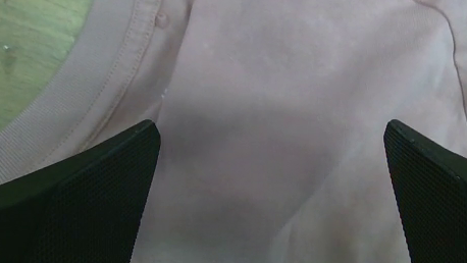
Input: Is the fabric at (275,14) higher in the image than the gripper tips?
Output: Yes.
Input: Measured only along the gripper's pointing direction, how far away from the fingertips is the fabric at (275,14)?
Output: The fabric at (275,14) is 6.4 cm ahead.
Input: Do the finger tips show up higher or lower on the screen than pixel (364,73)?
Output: In the camera image, the finger tips appear lower than pixel (364,73).
